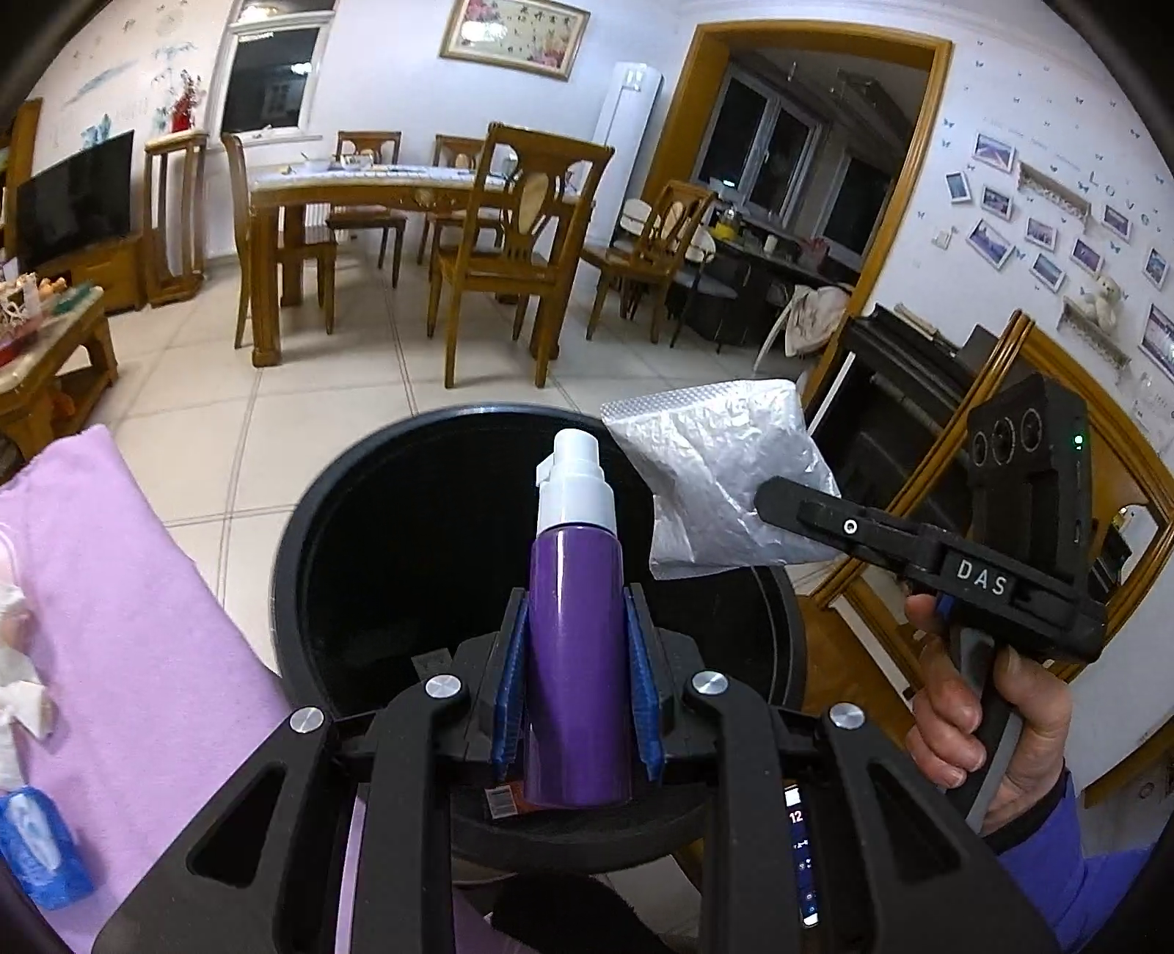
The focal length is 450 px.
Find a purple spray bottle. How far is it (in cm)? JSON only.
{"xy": [577, 650], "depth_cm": 9.4}
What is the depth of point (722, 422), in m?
0.19
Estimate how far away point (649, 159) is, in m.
2.83
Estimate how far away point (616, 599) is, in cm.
10.4
